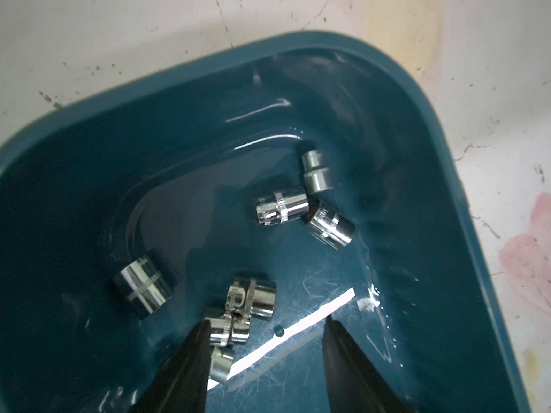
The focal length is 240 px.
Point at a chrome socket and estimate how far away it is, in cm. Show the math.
Pixel: (327, 224)
Opposite edges: (308, 213), (351, 240)
Size in pixels = sqrt((351 - 308)^2 + (240 - 213)^2) = 51 px
Actual size: about 2.9 cm
Depth = focal length * actual size / size in pixels = 240 * 2.9 / 51 = 13.6 cm
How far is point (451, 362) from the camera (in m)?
0.120
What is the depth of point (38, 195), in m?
0.078
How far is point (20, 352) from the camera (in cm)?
7.3
